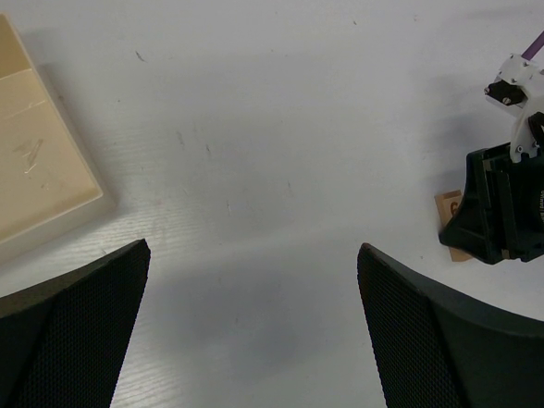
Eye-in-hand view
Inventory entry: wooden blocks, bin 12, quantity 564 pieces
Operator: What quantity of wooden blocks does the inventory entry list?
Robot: 564 pieces
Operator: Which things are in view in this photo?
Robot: a beige tray, a small tan block, a black and white mechanical device, two dark gripper fingers, a pale tabletop
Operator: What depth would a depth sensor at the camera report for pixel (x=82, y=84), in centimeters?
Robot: 32.4
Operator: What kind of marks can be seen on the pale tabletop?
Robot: small dark scuffs and scratches
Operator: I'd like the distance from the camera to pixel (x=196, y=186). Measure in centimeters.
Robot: 33.8
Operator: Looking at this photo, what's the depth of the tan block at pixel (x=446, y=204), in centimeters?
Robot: 38.3
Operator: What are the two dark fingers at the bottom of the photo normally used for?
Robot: gripping and picking up objects
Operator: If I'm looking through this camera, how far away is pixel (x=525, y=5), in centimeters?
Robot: 48.1
